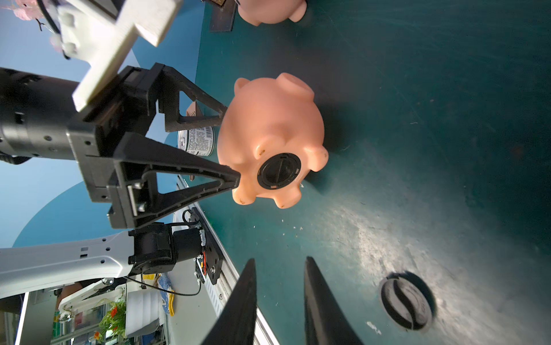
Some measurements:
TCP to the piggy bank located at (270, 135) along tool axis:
86 millimeters
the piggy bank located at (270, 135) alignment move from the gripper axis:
5 millimeters left; 35 millimeters up
